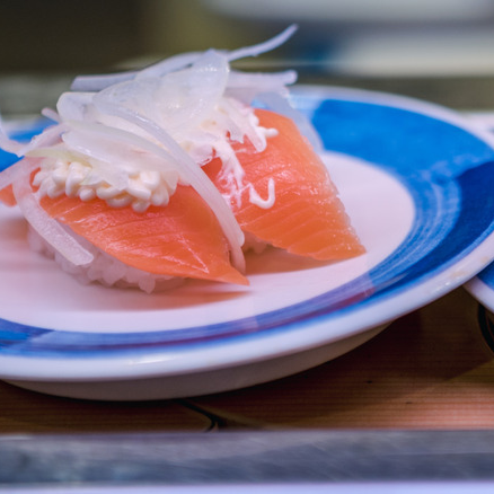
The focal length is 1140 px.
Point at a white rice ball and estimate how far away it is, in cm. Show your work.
Pixel: (104, 267)
Edge pixels: (28, 244), (182, 283)
Size in the image = √((182 − 28)² + (283 − 244)²) = 159 px
Physical size ≈ 3.3 cm
Depth = focal length × physical size / size in the image = 1140 × 3.3 / 159 = 23.7 cm
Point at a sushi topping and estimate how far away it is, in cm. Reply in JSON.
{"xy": [146, 141], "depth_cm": 22.8}
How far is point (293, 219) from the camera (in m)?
0.239
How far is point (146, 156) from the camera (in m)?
0.233
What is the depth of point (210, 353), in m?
0.194
